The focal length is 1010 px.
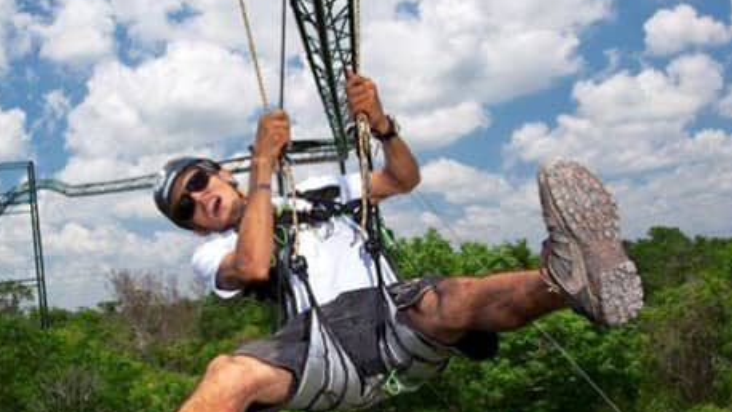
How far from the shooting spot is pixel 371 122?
4.17m

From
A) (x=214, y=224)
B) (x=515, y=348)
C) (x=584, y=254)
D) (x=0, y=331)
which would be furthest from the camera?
(x=0, y=331)

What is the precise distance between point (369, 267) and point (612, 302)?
3.09ft

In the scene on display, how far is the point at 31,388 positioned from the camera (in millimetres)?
25583

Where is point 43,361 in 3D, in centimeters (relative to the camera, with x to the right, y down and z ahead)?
(-879, 430, 2693)

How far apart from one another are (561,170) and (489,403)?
18.9 m

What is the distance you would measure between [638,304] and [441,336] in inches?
24.6

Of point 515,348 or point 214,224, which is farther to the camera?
point 515,348

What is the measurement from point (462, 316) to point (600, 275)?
468 millimetres

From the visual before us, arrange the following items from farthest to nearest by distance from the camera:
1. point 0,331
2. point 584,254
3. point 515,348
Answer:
1. point 0,331
2. point 515,348
3. point 584,254

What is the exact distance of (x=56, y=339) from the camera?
28.3 m

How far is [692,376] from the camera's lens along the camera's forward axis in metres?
27.0

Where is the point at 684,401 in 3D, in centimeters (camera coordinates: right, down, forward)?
(765, 475, 2668)

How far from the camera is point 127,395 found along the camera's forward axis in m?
26.2

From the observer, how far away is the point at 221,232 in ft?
12.6

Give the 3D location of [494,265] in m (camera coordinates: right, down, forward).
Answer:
(2.86, 1.35, 24.02)

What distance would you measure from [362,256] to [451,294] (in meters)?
0.48

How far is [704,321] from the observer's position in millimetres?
27180

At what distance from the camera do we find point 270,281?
144 inches

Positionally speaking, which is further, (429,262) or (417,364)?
(429,262)

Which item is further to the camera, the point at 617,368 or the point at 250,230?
the point at 617,368

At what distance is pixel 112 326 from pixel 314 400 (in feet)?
141

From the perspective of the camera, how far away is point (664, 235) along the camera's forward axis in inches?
2195
